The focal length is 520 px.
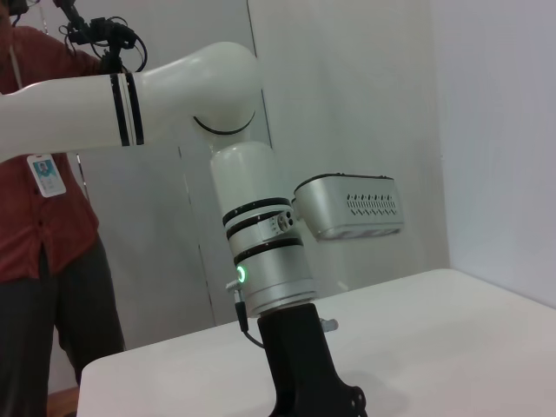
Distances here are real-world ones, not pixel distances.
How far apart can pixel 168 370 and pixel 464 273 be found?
47.4cm

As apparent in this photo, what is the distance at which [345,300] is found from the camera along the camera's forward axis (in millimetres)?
788

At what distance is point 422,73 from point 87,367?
0.85 m

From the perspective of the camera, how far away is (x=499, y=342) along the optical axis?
0.61 meters

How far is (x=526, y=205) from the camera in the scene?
68.3cm

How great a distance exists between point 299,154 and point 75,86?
1461mm

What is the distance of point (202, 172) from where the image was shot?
206.5 centimetres

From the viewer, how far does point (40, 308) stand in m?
1.15

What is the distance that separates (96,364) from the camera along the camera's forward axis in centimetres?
68.9

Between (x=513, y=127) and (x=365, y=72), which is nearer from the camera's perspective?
(x=513, y=127)

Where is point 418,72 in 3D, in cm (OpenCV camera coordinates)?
(28.7, -29.3, 112.8)

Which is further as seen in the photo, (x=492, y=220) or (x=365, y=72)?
(x=365, y=72)

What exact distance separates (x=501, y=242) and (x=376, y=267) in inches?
29.75

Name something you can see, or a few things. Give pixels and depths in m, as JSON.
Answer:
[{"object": "red shirt", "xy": [43, 218], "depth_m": 1.136}]

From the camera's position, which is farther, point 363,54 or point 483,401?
point 363,54

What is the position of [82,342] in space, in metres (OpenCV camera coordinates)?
(-0.482, 0.318, 1.270)

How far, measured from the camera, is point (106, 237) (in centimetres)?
202.2

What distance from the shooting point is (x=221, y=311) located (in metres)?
2.20
